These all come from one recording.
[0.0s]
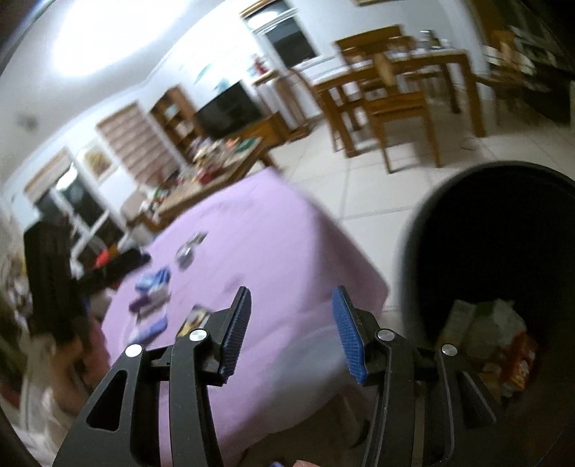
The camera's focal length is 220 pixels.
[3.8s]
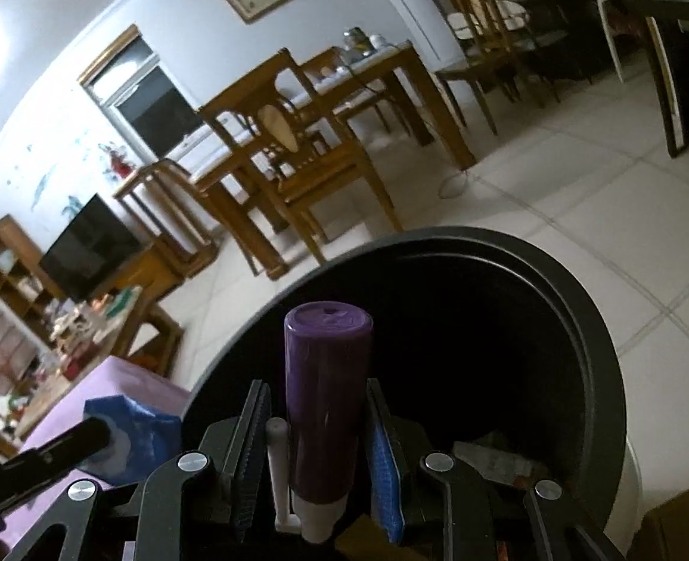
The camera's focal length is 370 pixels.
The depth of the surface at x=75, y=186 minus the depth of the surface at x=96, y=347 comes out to 141 cm.
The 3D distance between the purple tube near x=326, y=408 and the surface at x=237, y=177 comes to 271 cm.
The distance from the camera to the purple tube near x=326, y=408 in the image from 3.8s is 10 cm.
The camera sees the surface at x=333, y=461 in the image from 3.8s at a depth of 10 cm.
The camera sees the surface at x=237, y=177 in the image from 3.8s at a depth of 257 cm.
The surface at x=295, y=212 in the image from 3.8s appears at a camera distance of 163 cm.
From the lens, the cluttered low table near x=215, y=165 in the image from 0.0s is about 202 cm away.
